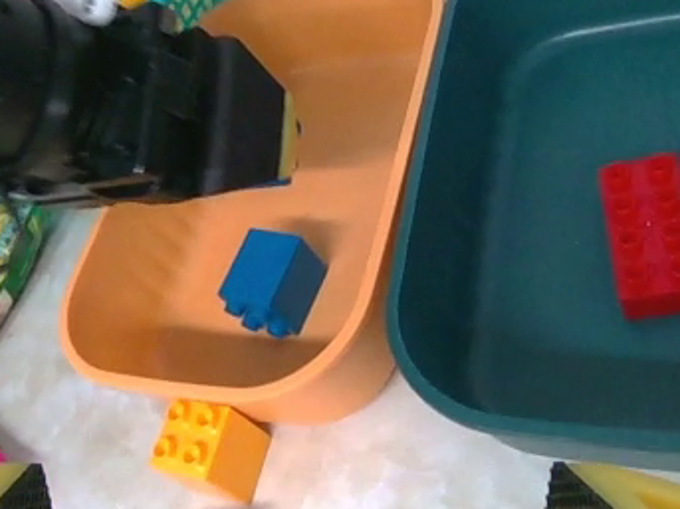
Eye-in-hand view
the blue plastic brick located at <276, 278> width, estimated: 42 millimeters
the red lego located at <655, 244> or the blue plastic brick located at <276, 278> in front: the red lego
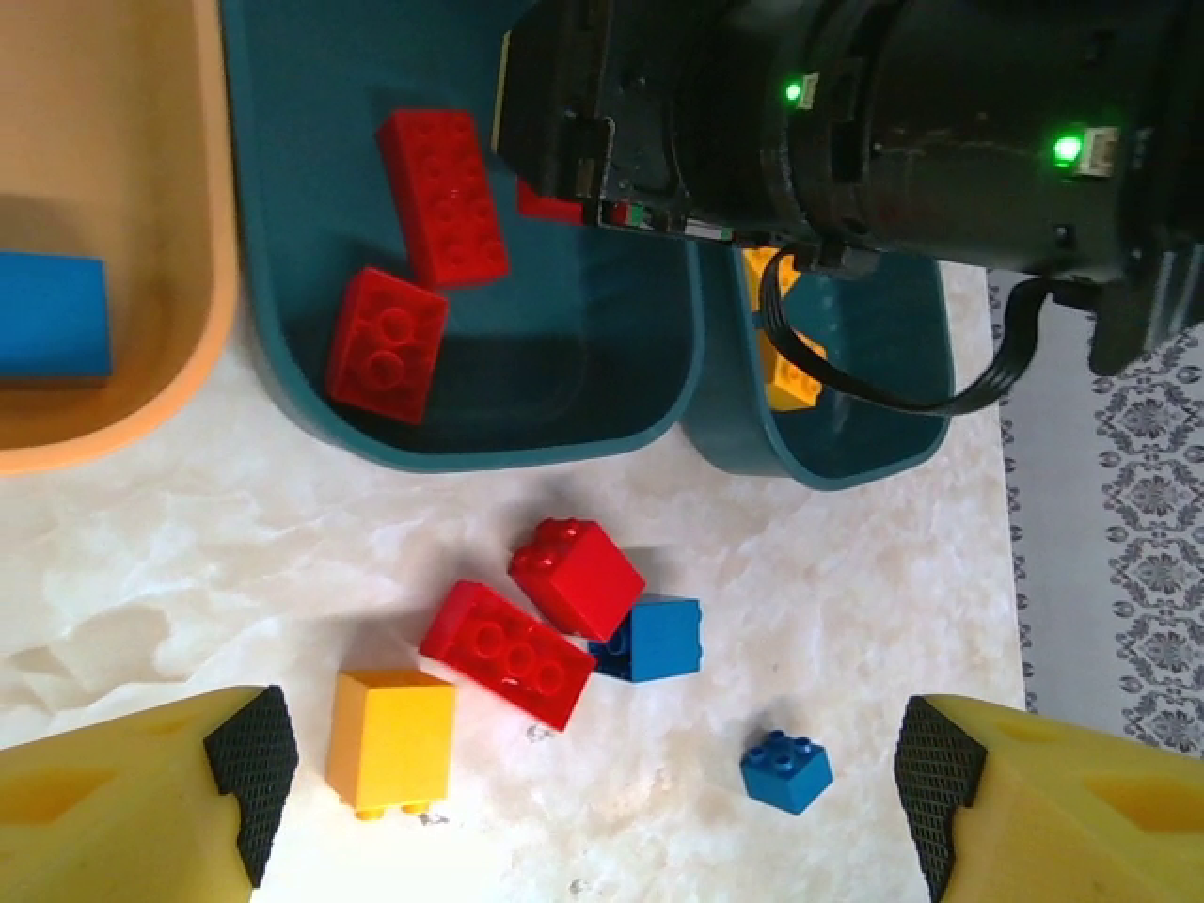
the blue lego located at <787, 772> width, estimated: 41 millimeters
the blue brick located at <51, 296> or the blue lego located at <787, 772> in front: the blue brick
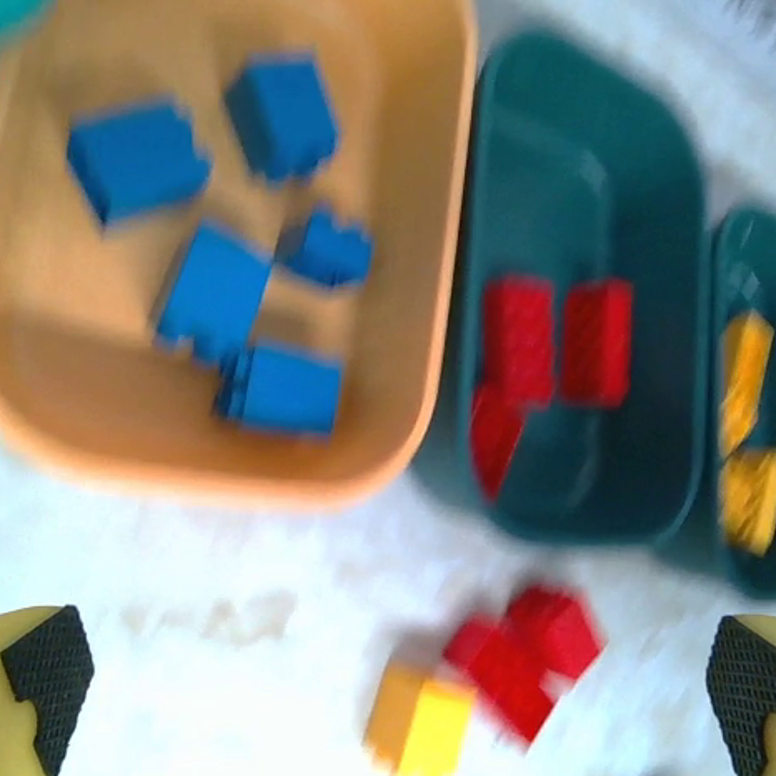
the small blue lego located at <213, 298> width, estimated: 32 millimeters
the small blue lego located at <213, 298> or the red lego located at <595, 378> in front: the small blue lego
